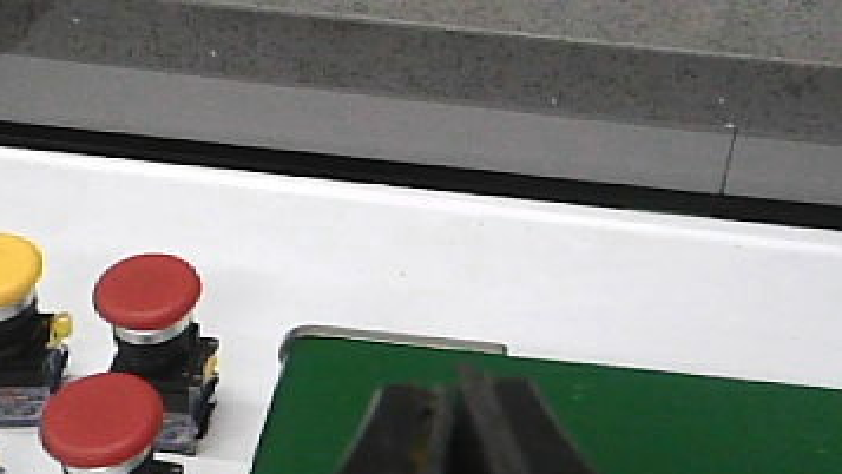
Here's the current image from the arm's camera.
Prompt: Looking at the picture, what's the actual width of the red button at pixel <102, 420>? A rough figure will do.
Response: 4 cm.

